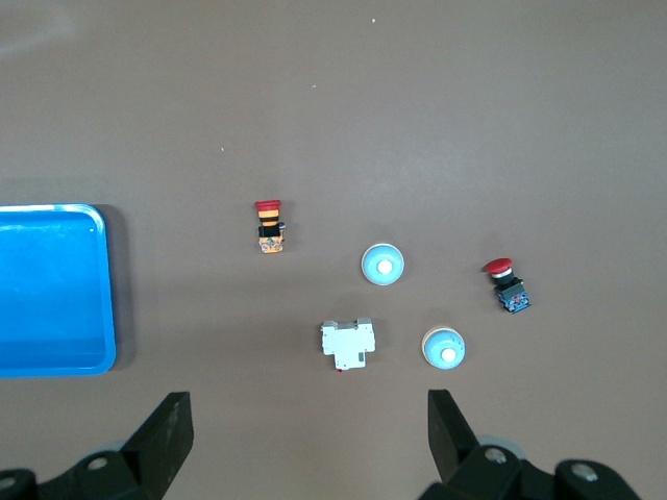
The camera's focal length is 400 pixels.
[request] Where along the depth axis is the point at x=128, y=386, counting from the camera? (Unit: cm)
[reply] 64.8
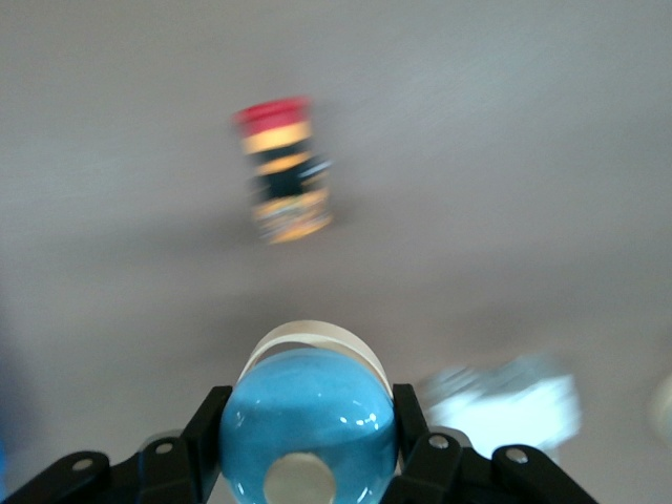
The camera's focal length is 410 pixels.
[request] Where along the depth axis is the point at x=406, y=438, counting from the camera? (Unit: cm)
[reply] 11.9
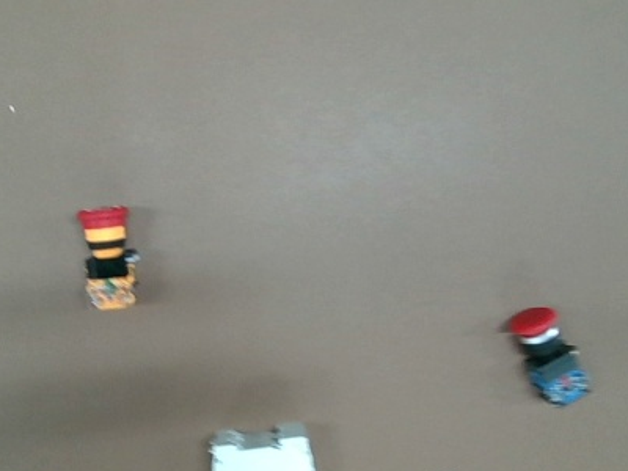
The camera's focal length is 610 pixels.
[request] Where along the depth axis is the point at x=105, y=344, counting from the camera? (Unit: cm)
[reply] 48.3
